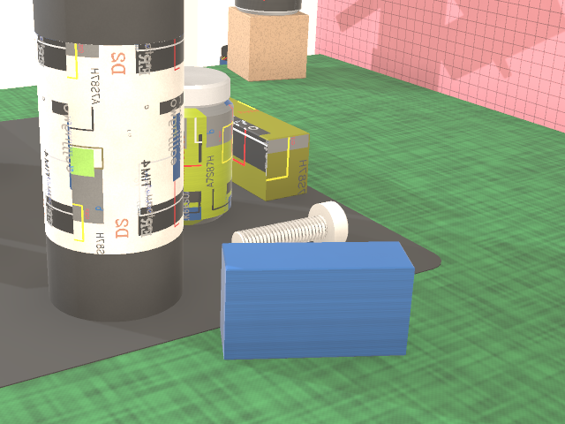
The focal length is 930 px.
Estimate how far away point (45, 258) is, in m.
0.57
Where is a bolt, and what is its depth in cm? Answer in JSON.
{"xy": [310, 229], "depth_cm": 58.6}
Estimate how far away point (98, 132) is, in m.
0.46
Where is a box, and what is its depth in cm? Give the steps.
Location: (267, 45)
Edge pixels: (227, 43), (306, 47)
Size in pixels = √((306 − 227)² + (47 − 43)²) = 79 px
True size ≈ 9.1 cm
Distance = focal length × true size / size in pixels = 930 × 9.1 / 79 = 107.1 cm
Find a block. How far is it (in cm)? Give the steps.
Location: (314, 299)
Edge pixels: (220, 301), (410, 299)
Size in pixels = √((410 − 220)² + (301 − 299)²) = 190 px
True size ≈ 9.6 cm
Distance = focal length × true size / size in pixels = 930 × 9.6 / 190 = 47.0 cm
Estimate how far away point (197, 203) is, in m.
0.62
